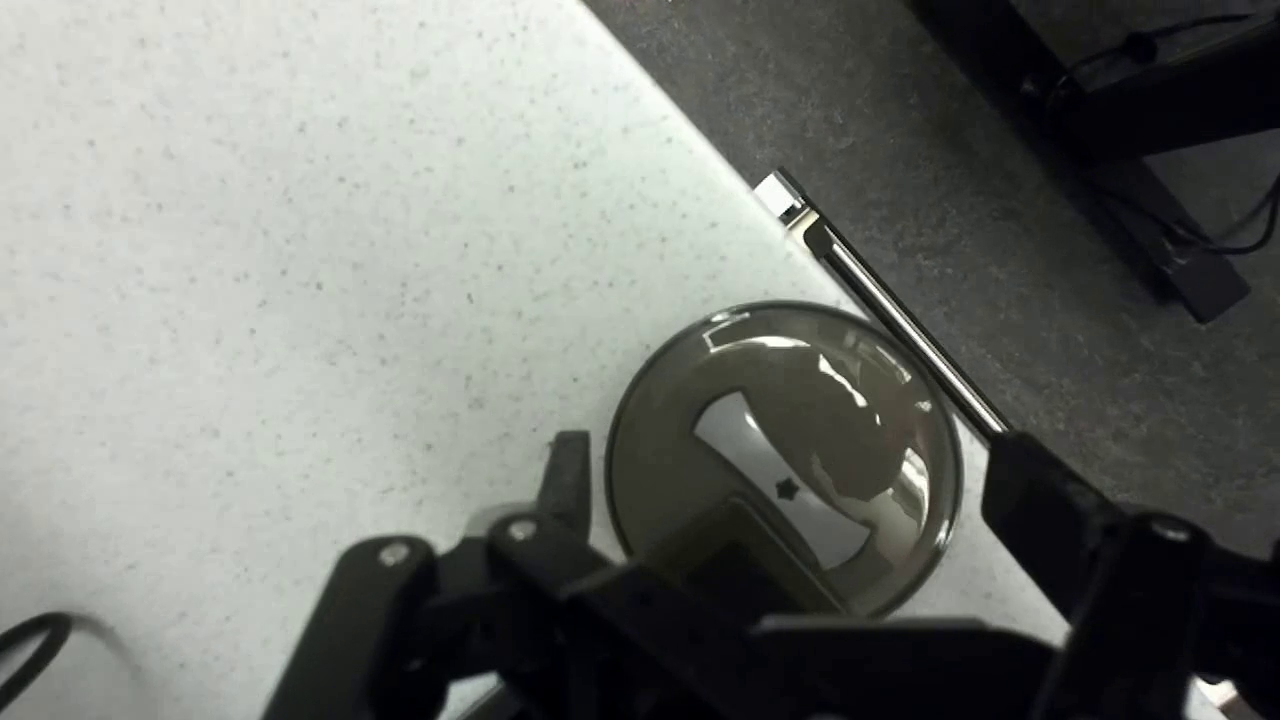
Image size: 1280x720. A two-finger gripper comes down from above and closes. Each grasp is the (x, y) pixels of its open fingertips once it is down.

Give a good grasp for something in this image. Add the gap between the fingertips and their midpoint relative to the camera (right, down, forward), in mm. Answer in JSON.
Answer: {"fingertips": [[727, 528], [826, 443]], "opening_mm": 41, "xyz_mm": [42, 39, 228]}

